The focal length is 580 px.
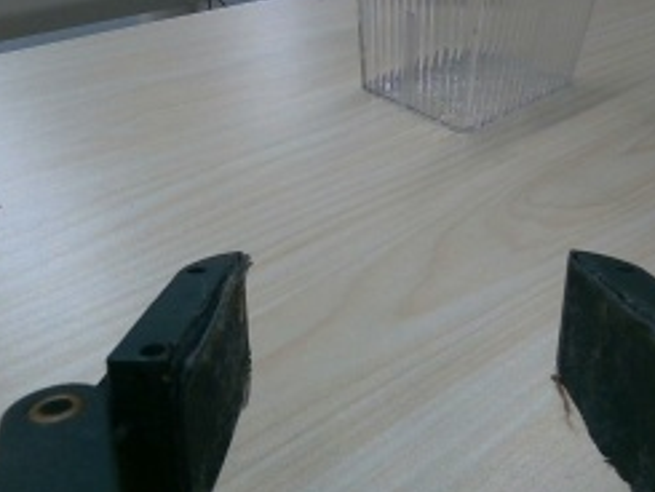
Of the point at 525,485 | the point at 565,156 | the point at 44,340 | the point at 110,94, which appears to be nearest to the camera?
the point at 525,485

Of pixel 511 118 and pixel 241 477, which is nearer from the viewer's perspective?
pixel 241 477

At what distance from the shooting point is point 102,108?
328 mm

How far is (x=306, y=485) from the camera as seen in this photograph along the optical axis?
0.144 meters

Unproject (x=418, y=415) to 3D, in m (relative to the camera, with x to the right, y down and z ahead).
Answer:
(0.025, 0.047, 0.159)

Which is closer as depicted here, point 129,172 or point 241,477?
point 241,477

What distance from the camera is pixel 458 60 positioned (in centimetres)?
26.5

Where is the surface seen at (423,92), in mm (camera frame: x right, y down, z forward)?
(49, -78, 292)

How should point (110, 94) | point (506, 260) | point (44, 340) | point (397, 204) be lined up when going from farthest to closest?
point (110, 94), point (397, 204), point (506, 260), point (44, 340)

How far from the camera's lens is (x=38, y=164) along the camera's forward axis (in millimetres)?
281

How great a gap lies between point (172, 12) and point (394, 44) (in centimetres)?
134.5

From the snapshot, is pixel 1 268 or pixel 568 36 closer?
pixel 1 268

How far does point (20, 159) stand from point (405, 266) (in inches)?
7.73

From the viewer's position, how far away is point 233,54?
1.281 ft

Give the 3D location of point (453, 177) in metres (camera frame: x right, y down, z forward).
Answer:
(0.056, -0.030, 0.257)

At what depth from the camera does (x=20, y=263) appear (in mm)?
221

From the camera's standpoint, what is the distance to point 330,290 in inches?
7.94

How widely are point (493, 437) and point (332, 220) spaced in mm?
111

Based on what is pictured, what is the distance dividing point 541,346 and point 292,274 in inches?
3.46

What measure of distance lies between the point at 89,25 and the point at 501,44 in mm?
1325

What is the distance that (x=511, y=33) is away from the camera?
266 mm

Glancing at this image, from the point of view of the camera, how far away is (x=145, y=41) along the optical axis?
1.359 ft

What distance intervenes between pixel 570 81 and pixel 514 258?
171 mm
